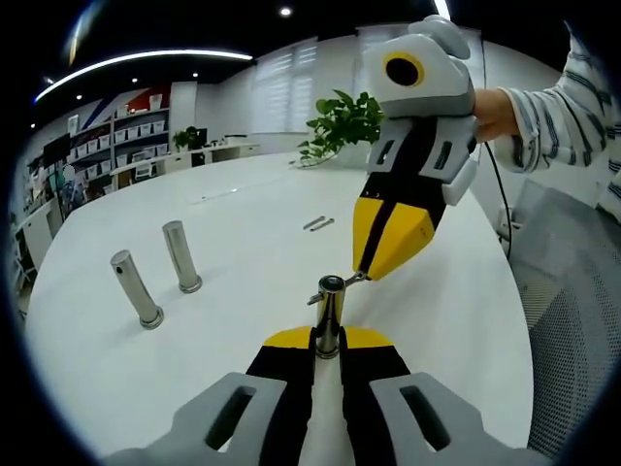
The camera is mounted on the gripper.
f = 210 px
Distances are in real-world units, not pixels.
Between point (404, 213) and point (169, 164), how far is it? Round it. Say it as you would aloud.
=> one hundred sixteen inches
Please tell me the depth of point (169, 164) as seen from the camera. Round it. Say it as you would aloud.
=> seventy-eight inches
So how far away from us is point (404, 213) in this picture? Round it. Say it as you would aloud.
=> four inches
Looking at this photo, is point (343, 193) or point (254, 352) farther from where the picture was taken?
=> point (343, 193)
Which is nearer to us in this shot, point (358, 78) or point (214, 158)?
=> point (358, 78)
